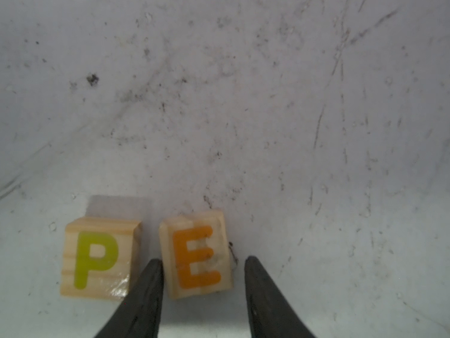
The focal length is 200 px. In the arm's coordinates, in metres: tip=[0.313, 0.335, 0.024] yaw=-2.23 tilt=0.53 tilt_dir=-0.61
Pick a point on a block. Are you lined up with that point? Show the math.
Block: pixel (192, 235)
Going straight down, the gripper lands at: (203, 269)
Offset right in the picture ≈ -0.005 m
Offset up in the picture ≈ 0.016 m
Picture right, in the arm's axes = (cos(yaw), sin(yaw)) = (cos(-2.23), sin(-2.23)) = (-0.612, -0.790)
Picture up, in the arm's axes = (-sin(yaw), cos(yaw)) = (0.790, -0.612)
Move = offset right × picture right + offset up × picture up = -0.005 × (-0.612, -0.790) + 0.016 × (0.790, -0.612) = (0.016, -0.006) m
Target = tip + move = (0.313, 0.335) + (0.016, -0.006) = (0.329, 0.329) m
Distance to move = √(0.016² + (-0.006)²) = 0.017 m
Lined up (within 0.02 m)? 0.017 < 0.02, so yes
